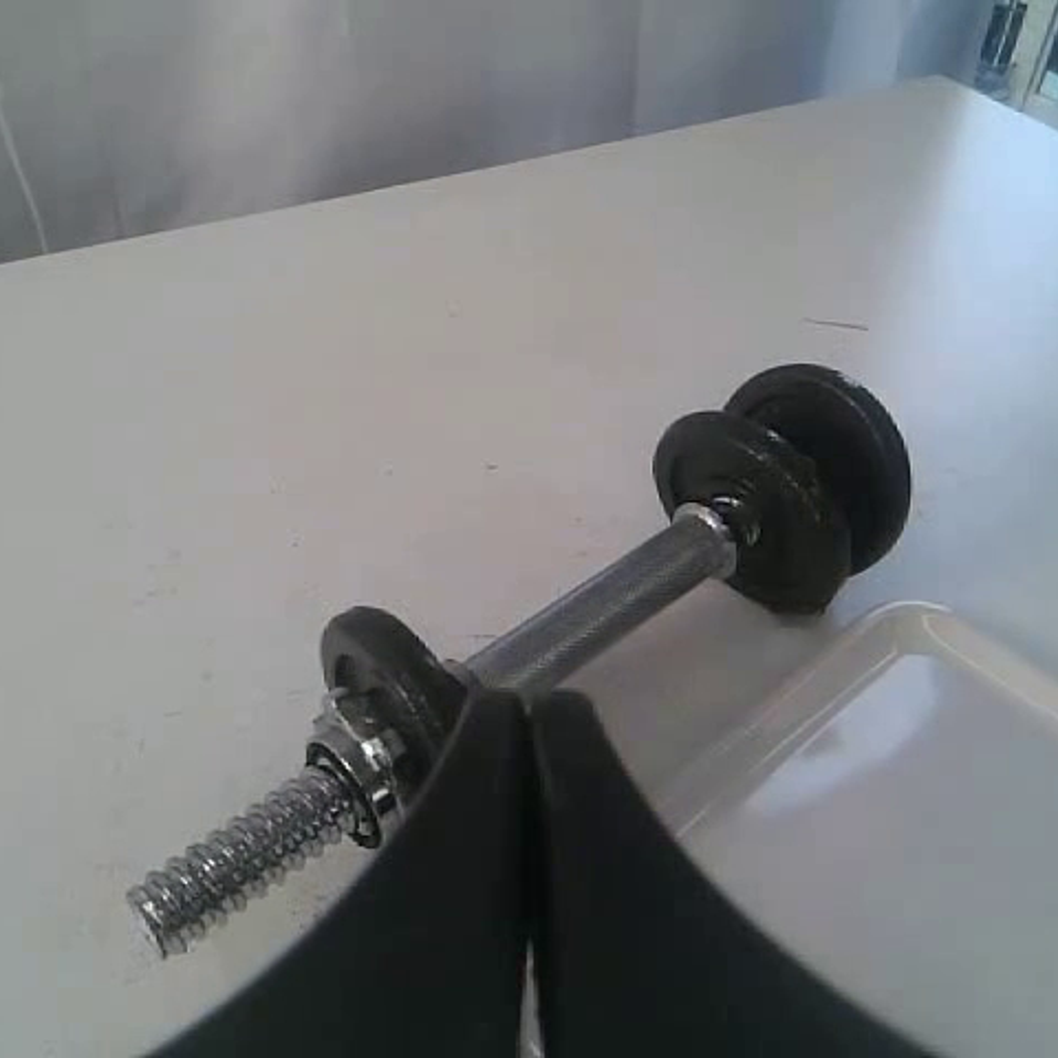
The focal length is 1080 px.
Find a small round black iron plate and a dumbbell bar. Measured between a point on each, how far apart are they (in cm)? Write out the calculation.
Small round black iron plate: pixel (812, 406), depth: about 44.4 cm
Dumbbell bar: pixel (783, 486), depth: about 40.5 cm
Gap across the image: about 3.9 cm
Depth gap = 44.4 - 40.5 = 3.9 cm
Total distance = sqrt(gap across the image^2 + depth gap^2) = sqrt(3.9^2 + 3.9^2) = 5.5 cm
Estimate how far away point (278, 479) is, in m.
0.499
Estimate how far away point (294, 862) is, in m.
0.311
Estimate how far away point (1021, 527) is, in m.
0.499
